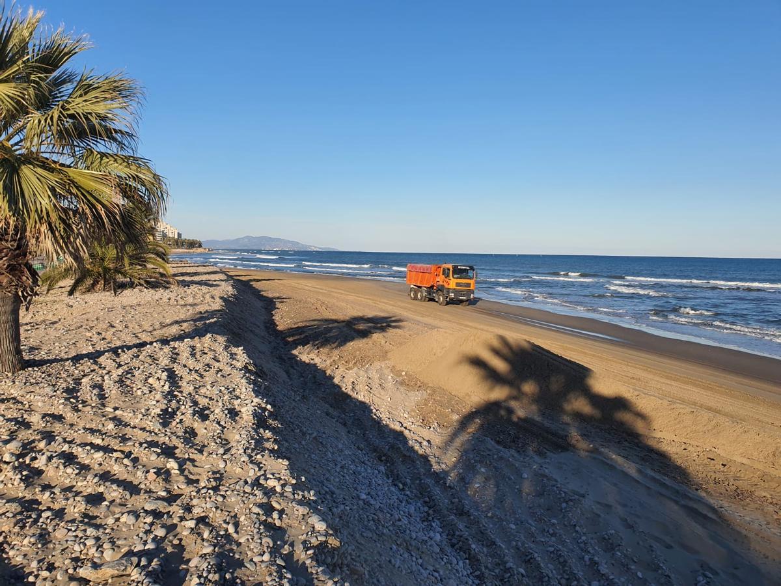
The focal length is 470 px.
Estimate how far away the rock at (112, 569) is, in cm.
310.2
